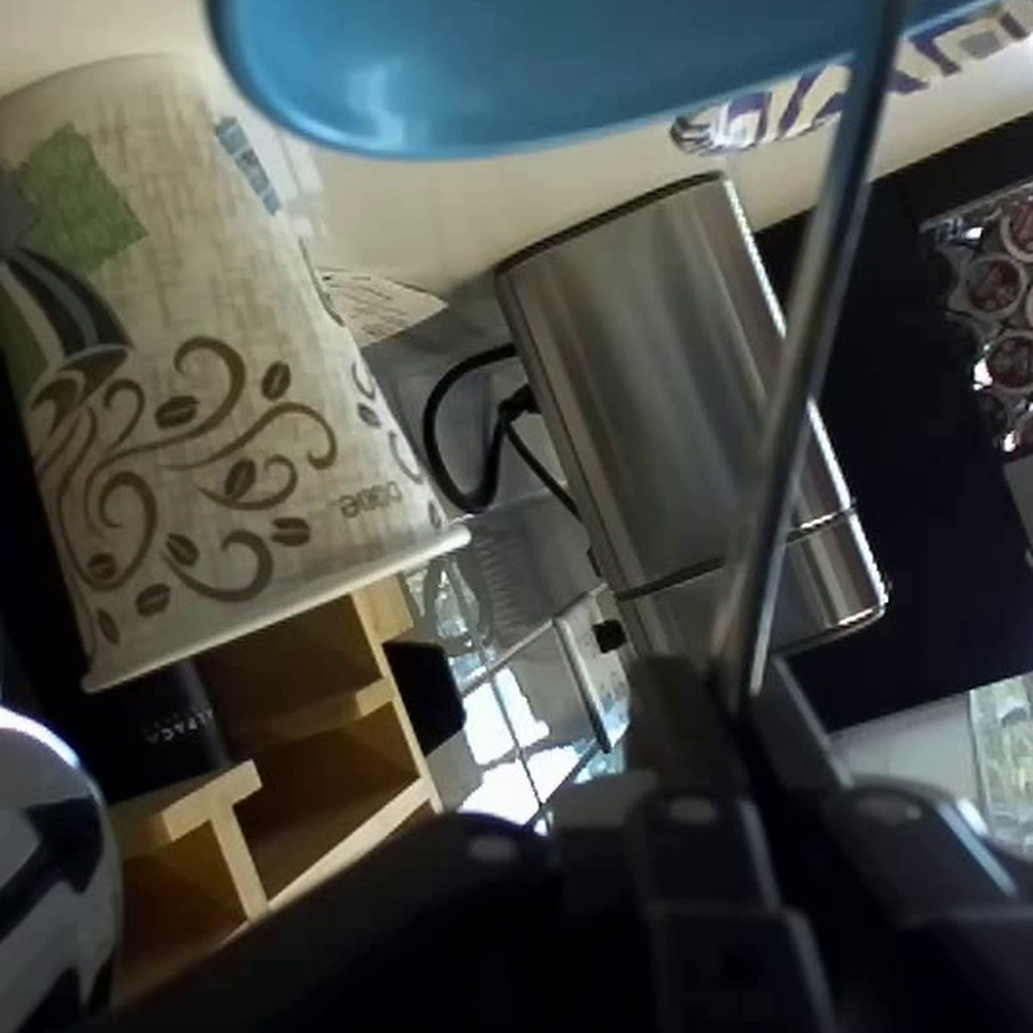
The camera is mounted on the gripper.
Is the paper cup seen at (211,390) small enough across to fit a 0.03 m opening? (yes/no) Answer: no
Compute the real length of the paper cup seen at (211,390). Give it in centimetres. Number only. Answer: 11.3
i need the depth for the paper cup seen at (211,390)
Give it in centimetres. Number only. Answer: 27.1
